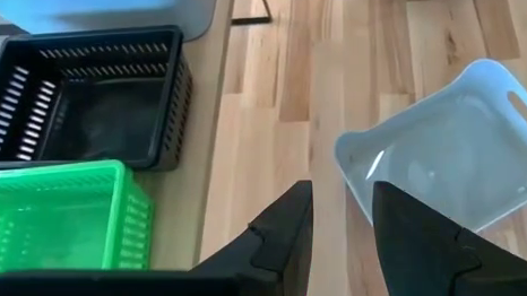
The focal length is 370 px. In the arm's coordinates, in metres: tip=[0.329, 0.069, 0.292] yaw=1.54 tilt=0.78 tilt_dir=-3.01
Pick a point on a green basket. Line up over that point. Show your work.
Green basket: at (53, 217)
Spot straight below the gripper: (372, 269)
Gap right in the picture ≈ -0.254 m
Gap up in the picture ≈ 0.032 m
Picture right, in the arm's axes = (cos(yaw), sin(yaw)) = (cos(1.54), sin(1.54)) = (0.031, 1.000)
Picture up, in the arm's axes = (-sin(yaw), cos(yaw)) = (-1.000, 0.031)
Move = gap right × picture right + gap up × picture up = -0.254 × (0.031, 1.000) + 0.032 × (-1.000, 0.031) = (-0.040, -0.253) m
Goal = tip + move = (0.329, 0.069) + (-0.040, -0.253) = (0.289, -0.184) m
Distance to move = √((-0.040)² + (-0.253)²) = 0.256 m
Lined up to begin with (within 0.02 m)? 0.256 ≥ 0.02, so no
